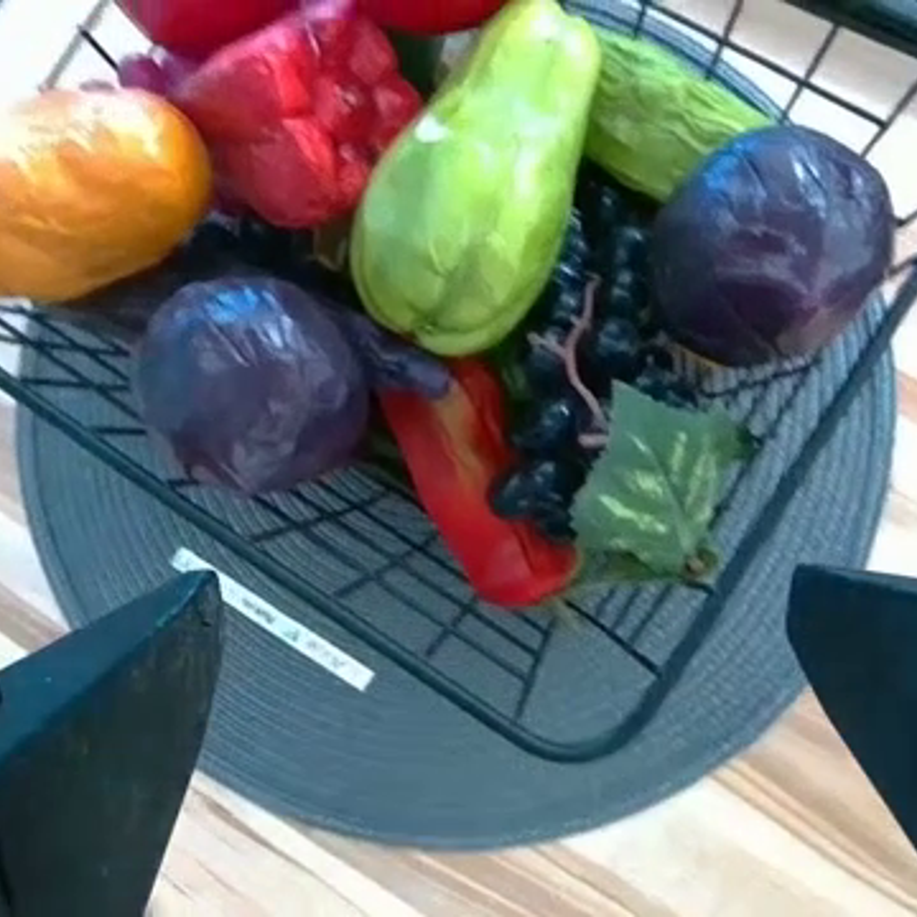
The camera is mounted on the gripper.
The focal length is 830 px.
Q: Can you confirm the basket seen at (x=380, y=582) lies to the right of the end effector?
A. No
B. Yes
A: A.
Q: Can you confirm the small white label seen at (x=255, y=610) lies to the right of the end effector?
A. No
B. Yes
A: A.
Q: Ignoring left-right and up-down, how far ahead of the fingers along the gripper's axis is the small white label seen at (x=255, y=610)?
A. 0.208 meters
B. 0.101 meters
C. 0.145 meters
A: A.
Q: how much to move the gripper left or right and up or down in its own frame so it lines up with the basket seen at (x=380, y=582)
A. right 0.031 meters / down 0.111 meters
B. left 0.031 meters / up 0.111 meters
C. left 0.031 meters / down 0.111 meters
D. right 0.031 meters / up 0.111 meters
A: C.
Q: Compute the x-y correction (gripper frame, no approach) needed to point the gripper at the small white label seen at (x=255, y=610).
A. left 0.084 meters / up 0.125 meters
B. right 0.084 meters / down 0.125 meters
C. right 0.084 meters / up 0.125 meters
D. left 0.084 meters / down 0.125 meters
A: D.
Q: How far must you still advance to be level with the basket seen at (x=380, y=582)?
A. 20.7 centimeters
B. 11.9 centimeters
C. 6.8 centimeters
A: A.
